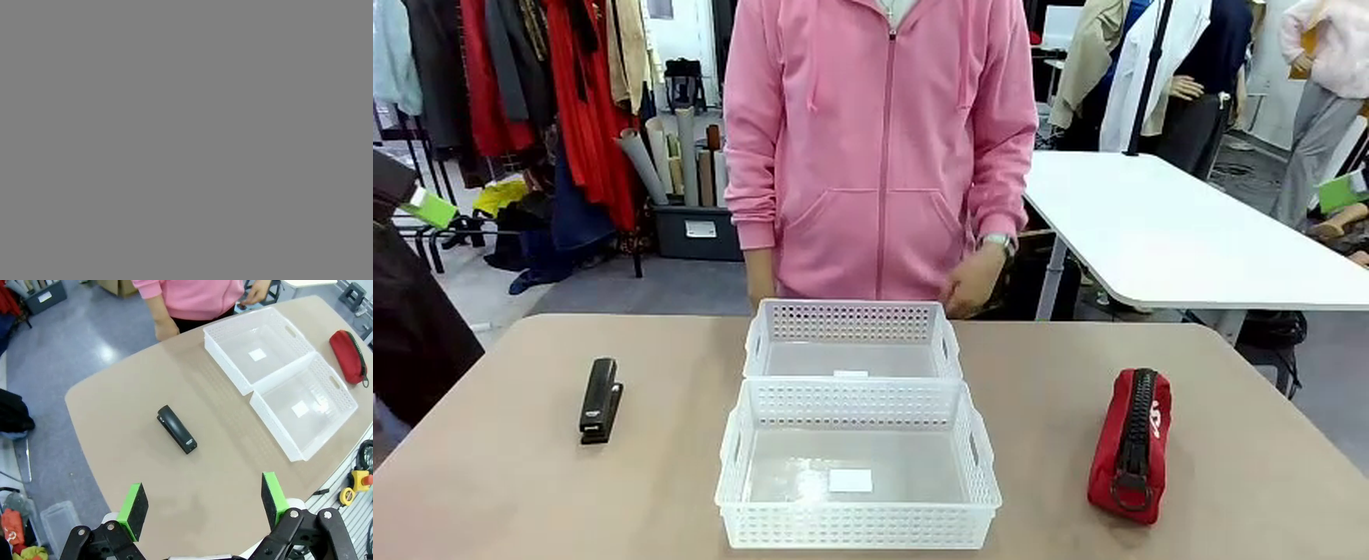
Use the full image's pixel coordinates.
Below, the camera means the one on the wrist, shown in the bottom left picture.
> is the counter at [221, 472] nearer to camera compared to the point at [340, 303]
Answer yes or no.
Yes.
> Checking: how far is the black stapler at [176, 430] from my camera right now? I need it in mm.
Its depth is about 460 mm.
> what depth is the point at [139, 326] at
I need it in mm.
Roughly 1799 mm.
> Is the point at [239, 306] nearer than 670 mm to the camera or not? Answer yes or no.
No.
> depth from camera for the point at [132, 409]
I need it in mm.
Approximately 524 mm.
